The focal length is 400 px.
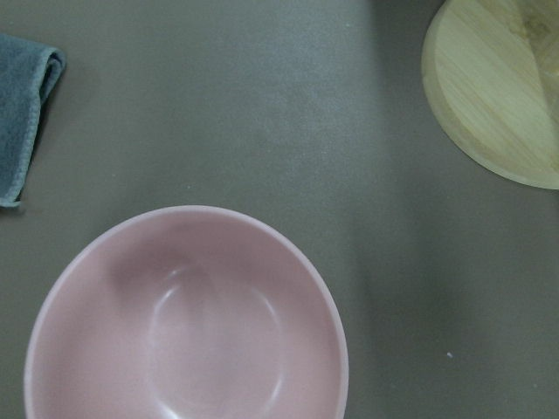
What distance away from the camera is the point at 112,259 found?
19.2cm

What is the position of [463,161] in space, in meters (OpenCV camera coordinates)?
(0.108, -0.028, 0.239)

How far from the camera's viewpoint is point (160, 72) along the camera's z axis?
0.860ft

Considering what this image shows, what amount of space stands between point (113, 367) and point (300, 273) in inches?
4.37

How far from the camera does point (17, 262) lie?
0.783 feet

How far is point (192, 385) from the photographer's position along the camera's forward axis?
213mm

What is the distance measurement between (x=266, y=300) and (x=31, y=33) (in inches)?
9.48

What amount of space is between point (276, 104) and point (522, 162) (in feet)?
0.48

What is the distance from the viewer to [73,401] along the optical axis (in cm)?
18.7

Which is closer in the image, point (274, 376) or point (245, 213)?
point (274, 376)

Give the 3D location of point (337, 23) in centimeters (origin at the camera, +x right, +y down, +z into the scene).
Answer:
(3.7, -12.1, 26.4)

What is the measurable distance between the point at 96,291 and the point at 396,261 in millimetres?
158

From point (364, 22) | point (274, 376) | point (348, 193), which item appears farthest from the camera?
point (364, 22)

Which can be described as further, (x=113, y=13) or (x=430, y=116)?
(x=113, y=13)

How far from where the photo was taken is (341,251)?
0.23 meters

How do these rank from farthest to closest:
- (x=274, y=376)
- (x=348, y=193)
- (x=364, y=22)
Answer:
(x=364, y=22) → (x=348, y=193) → (x=274, y=376)

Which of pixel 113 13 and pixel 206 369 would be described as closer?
pixel 206 369

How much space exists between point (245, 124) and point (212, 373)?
14.5 cm

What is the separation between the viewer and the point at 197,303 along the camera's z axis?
0.22 m

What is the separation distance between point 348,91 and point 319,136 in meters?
0.04

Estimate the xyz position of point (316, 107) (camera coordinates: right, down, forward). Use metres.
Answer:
(0.022, -0.063, 0.251)

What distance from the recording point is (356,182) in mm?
239

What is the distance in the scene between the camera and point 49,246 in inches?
9.45
